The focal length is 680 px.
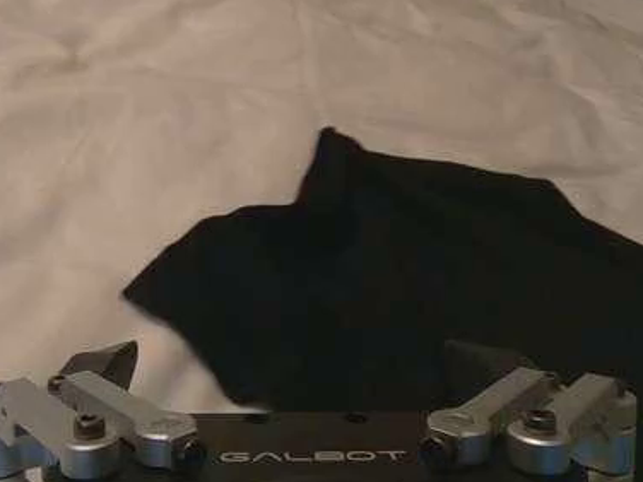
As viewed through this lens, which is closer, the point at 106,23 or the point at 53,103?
the point at 53,103

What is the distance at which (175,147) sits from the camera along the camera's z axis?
1.230 ft

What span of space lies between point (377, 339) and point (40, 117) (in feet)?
0.706

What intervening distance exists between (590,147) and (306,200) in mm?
441

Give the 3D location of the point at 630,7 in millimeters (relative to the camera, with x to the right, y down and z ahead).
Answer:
(542, -413, 1216)

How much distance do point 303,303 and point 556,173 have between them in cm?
38.0

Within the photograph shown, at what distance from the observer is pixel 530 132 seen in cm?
64.1

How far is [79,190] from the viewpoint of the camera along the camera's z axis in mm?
318

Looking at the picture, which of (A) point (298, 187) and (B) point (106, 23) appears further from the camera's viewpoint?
(B) point (106, 23)

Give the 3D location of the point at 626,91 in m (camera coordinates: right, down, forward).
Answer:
(0.375, -0.186, 0.859)

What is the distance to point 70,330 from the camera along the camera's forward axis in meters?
0.254

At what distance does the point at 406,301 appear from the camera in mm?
327

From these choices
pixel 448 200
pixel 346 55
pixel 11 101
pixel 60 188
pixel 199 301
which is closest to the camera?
pixel 199 301

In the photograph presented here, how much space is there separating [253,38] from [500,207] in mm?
252

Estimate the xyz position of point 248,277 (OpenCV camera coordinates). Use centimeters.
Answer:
(-3.0, 1.5, 27.8)

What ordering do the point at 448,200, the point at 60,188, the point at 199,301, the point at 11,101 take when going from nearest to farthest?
the point at 199,301 → the point at 60,188 → the point at 11,101 → the point at 448,200

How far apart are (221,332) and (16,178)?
0.437 ft

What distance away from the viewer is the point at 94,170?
1.099ft

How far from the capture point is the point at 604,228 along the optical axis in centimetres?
49.4

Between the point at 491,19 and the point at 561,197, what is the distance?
1.822 feet

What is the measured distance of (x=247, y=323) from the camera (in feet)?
0.866

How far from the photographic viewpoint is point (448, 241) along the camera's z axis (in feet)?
1.334
